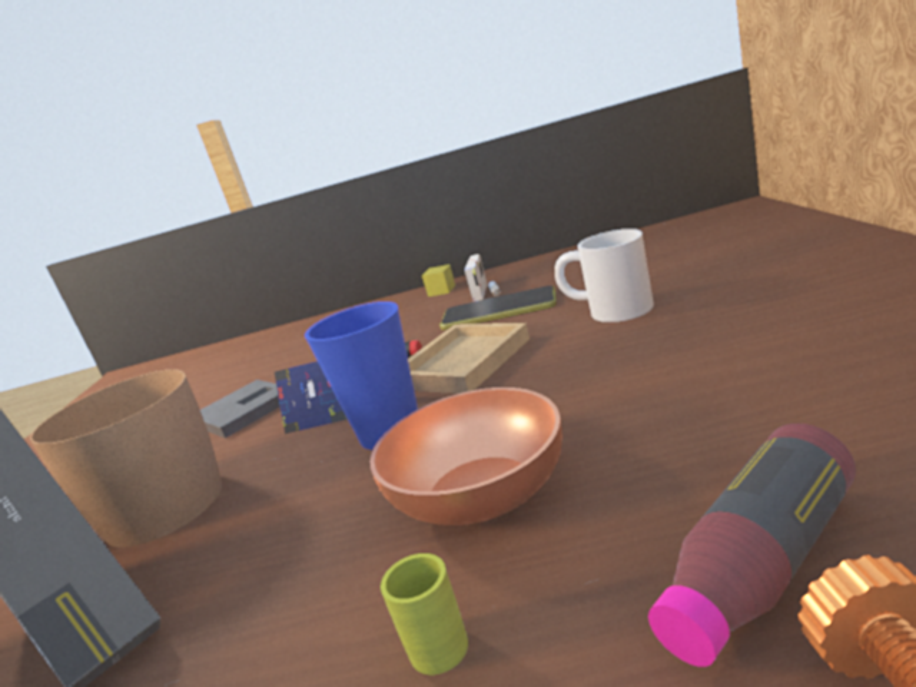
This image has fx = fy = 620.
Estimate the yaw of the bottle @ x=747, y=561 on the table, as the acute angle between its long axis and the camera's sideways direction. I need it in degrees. 43°.
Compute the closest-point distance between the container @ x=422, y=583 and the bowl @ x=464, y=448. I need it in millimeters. 49 mm.
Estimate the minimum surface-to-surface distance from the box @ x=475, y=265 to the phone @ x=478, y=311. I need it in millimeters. 24 mm.
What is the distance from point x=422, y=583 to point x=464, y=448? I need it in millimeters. 162 mm.
